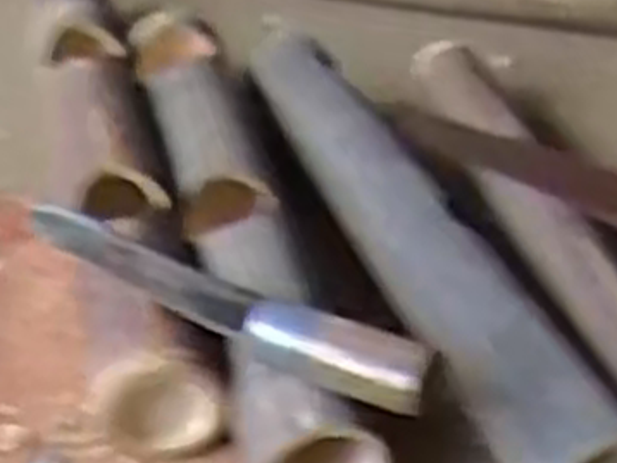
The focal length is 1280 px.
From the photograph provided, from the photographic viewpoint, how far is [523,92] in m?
1.111

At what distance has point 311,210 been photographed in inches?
37.72

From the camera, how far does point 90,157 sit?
0.889 m

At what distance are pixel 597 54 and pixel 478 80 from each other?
0.129 m

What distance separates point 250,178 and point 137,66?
0.216 metres

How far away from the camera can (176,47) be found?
1023mm

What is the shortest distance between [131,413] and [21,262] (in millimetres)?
209

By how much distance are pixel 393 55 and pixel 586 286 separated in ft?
1.465

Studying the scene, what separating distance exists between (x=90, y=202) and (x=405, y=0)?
0.449 meters

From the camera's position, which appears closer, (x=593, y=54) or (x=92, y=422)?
(x=92, y=422)

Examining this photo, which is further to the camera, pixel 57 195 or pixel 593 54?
pixel 593 54

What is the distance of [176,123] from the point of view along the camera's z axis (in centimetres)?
94.3

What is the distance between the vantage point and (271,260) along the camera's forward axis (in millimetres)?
803

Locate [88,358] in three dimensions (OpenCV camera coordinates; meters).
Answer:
(-0.137, 0.079, 0.789)

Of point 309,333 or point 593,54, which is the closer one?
point 309,333

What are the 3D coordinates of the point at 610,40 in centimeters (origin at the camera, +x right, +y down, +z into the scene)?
(26.2, -16.6, 112.9)

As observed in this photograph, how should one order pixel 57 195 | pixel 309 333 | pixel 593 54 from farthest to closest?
pixel 593 54, pixel 57 195, pixel 309 333

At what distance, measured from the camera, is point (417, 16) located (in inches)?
48.46

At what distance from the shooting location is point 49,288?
2.888 feet

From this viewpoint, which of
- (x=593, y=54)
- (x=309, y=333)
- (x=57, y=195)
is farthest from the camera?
(x=593, y=54)

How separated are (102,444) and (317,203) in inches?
10.93

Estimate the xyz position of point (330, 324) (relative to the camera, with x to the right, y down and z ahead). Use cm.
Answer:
(1.1, 5.0, 69.0)

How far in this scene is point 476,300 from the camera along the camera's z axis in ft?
2.566
